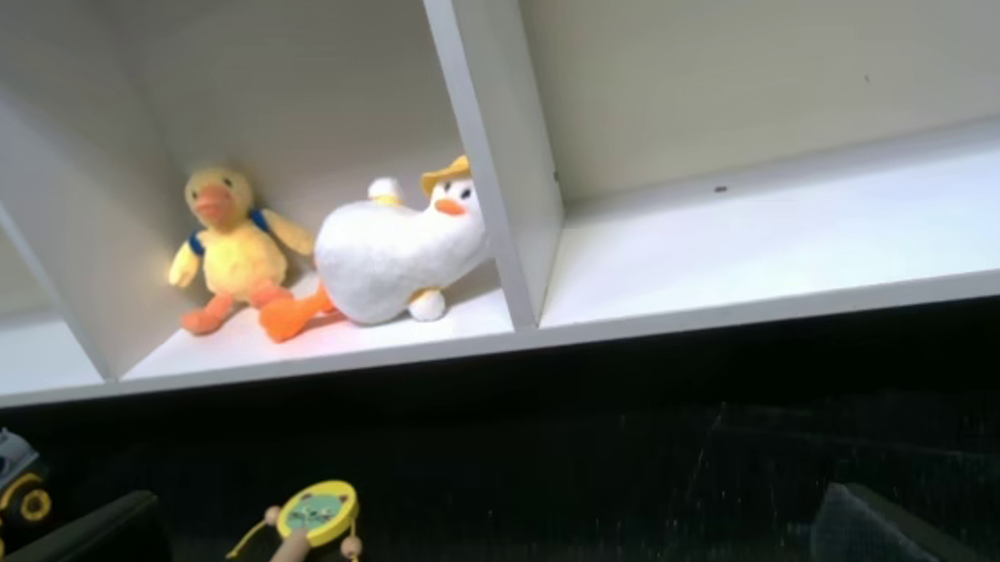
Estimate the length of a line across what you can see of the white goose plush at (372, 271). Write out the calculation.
True size ≈ 7.6 cm
Endpoints: (354, 203), (386, 321)
Size in pixels = √((386 - 354)² + (321 - 203)²) = 122 px
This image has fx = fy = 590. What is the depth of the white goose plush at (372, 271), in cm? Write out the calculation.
Distance = focal length × true size / size in pixels = 590 × 7.6 / 122 = 36.8 cm
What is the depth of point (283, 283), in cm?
50.5
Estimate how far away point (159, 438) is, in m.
0.52
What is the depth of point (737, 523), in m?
0.28
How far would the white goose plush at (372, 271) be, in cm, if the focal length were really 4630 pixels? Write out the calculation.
Distance = focal length × true size / size in pixels = 4630 × 7.6 / 122 = 288.4 cm
